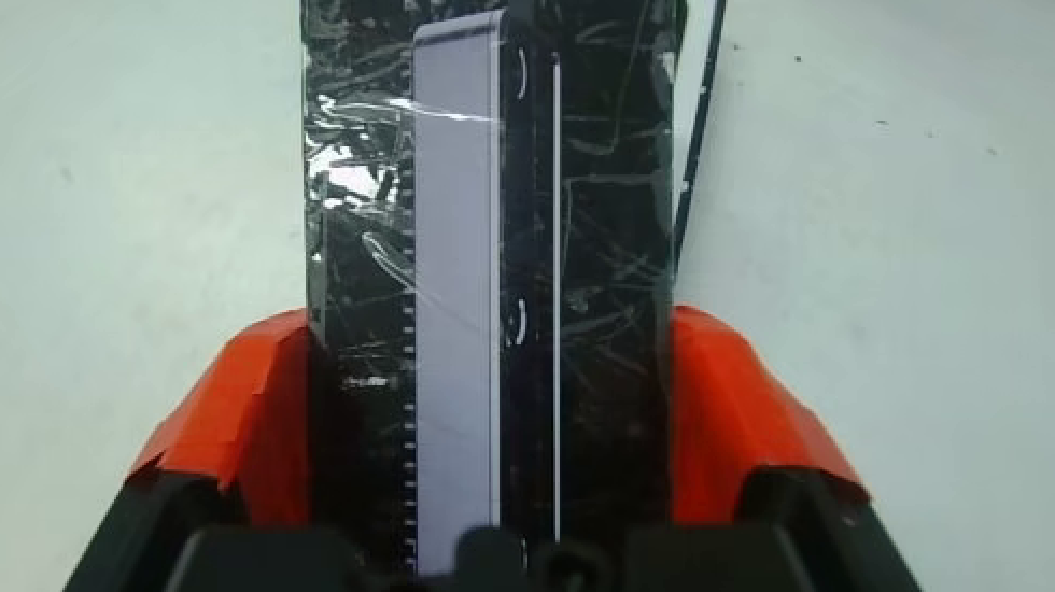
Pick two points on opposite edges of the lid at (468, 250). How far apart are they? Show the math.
Actual span ≈ 6.1 cm
Edges: (308, 253), (672, 247)
Span in pixels = √((672 − 308)² + (253 − 247)²) = 364 px
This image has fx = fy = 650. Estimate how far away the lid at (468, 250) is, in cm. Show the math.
Distance = focal length × actual span / span in pixels = 650 × 6.1 / 364 = 10.9 cm
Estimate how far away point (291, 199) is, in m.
0.161
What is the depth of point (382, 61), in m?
0.109
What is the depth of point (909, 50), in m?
0.209
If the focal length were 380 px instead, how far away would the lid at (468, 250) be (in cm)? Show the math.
Distance = focal length × actual span / span in pixels = 380 × 6.1 / 364 = 6.4 cm
